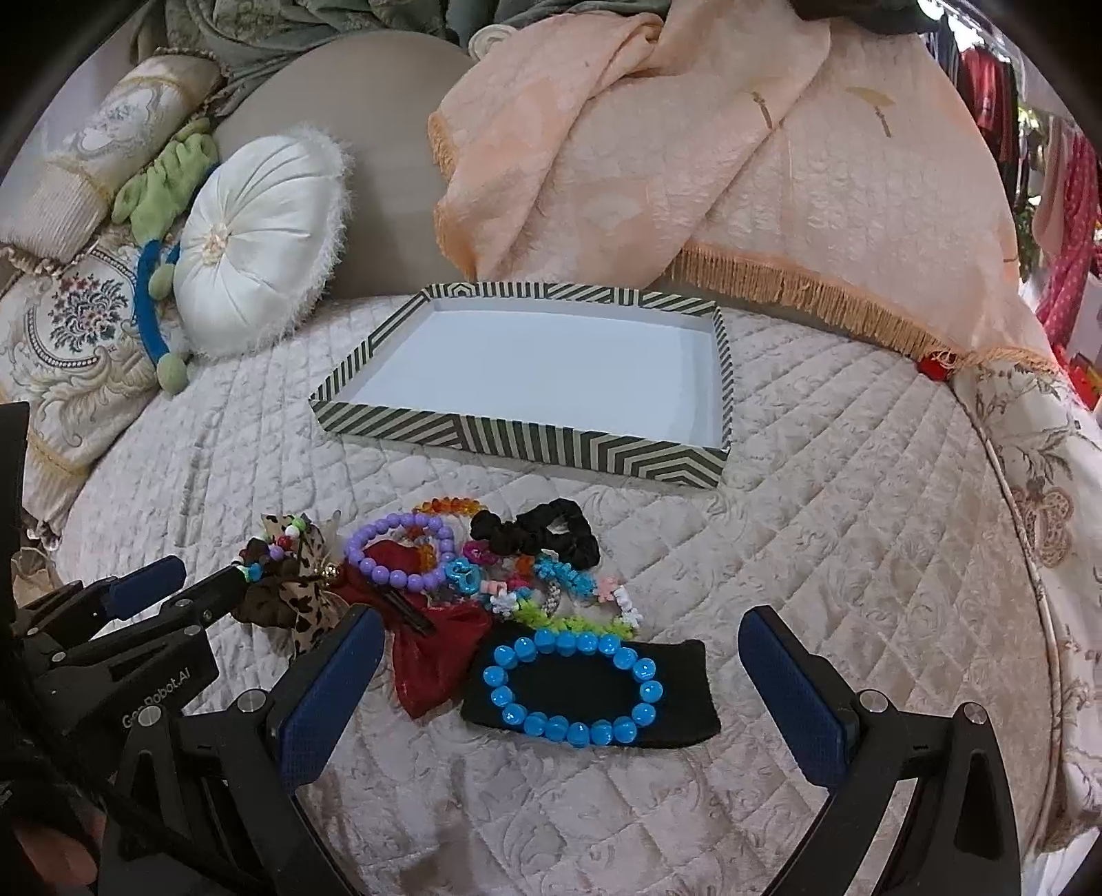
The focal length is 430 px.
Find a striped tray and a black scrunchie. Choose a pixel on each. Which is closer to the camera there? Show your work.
Striped tray: pixel (524, 442), depth ~ 29.6 cm
Black scrunchie: pixel (545, 535), depth ~ 23.3 cm
Comparison: 23.3 < 29.6
Closer: black scrunchie
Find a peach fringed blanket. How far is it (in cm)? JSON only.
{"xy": [689, 173], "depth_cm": 36.0}
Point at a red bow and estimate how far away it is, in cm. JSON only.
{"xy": [441, 655], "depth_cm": 18.5}
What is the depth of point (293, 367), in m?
0.47
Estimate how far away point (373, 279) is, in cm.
59.7
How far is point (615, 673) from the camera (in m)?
0.17
